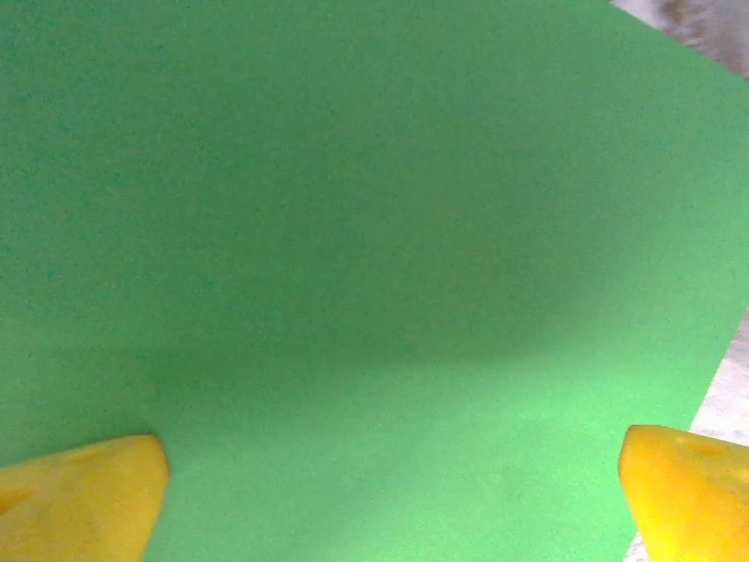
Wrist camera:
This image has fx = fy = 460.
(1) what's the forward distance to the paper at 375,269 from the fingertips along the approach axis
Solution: Approx. 0.017 m.
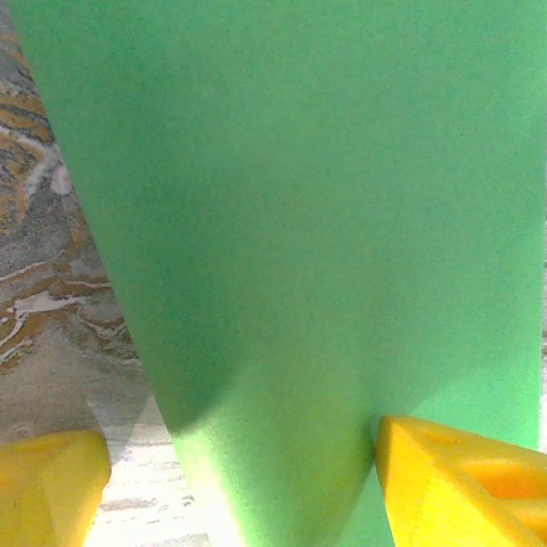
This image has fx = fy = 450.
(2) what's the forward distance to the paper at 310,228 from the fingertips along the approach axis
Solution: Approx. 0.010 m.
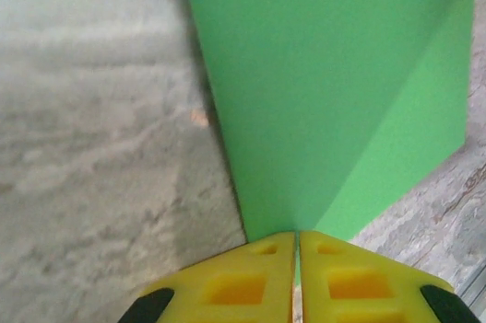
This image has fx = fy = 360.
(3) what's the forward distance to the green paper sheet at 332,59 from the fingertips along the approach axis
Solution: Approx. 0.012 m.
